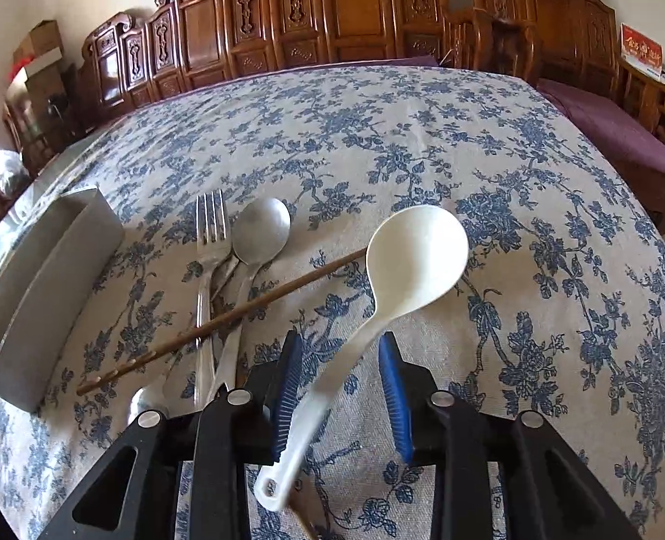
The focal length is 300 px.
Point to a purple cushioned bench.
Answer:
[621, 128]

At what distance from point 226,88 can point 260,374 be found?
640 mm

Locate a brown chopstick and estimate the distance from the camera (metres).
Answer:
(244,311), 0.164 metres

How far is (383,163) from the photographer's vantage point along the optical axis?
9.75 inches

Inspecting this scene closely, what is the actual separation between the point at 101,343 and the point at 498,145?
0.387 metres

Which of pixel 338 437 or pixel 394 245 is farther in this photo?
pixel 394 245

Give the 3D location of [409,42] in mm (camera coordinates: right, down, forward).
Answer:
(288, -867, 883)

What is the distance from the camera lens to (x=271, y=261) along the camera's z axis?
0.192 meters

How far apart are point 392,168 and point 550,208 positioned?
0.451 ft

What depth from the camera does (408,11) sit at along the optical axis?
0.799 metres

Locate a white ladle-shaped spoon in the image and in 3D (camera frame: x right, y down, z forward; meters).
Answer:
(415, 255), at (0.045, -0.008, 0.160)

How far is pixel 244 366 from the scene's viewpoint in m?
0.147

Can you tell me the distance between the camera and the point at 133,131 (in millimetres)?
491

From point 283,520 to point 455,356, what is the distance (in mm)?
112

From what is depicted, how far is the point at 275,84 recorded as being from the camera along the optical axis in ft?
1.555

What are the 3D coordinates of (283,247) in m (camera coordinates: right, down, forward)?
(-0.032, -0.015, 0.198)

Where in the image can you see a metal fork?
[209, 226]

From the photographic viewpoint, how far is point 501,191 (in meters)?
0.208

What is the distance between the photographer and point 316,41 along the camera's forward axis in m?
0.948

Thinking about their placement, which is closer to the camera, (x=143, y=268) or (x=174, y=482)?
(x=174, y=482)

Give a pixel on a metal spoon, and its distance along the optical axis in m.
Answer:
(261, 231), 0.200 m

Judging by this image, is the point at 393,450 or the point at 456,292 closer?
the point at 393,450
